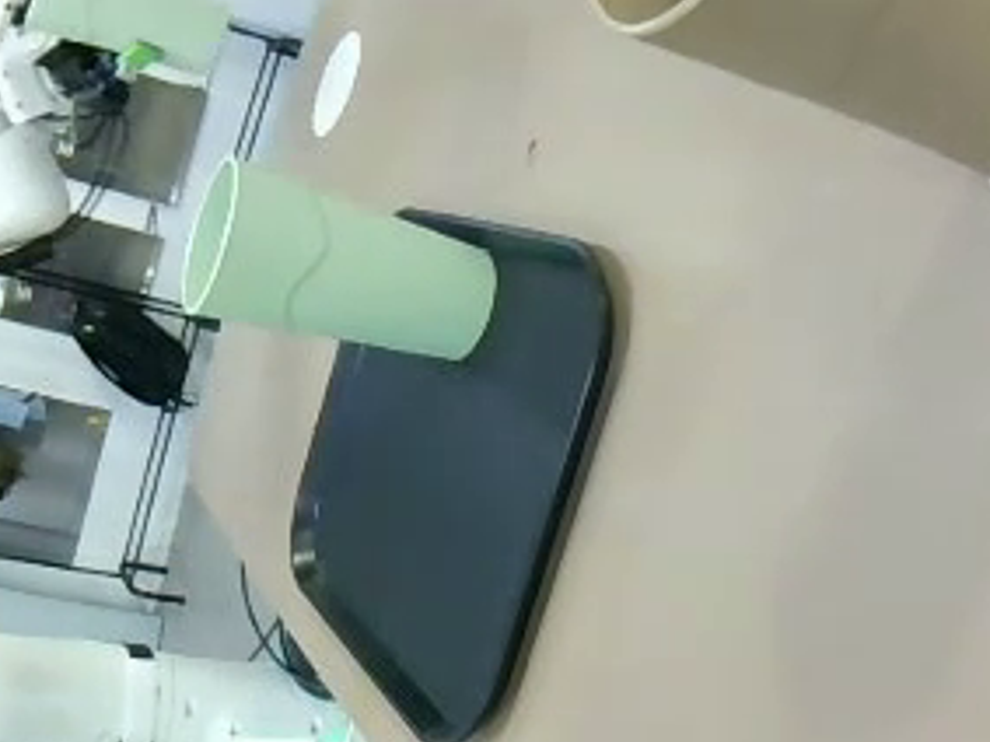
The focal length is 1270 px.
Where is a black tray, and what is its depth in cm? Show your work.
Pixel: (446, 467)
Edge pixels: (377, 680), (517, 228)
Apparent size = √((517 − 377)² + (680 − 228)²) = 473 px
Real size ≈ 26.4 cm
Distance = focal length × real size / apparent size = 1270 × 26.4 / 473 = 70.9 cm
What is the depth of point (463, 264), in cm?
68.9
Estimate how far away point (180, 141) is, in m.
4.276
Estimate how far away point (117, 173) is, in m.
4.201
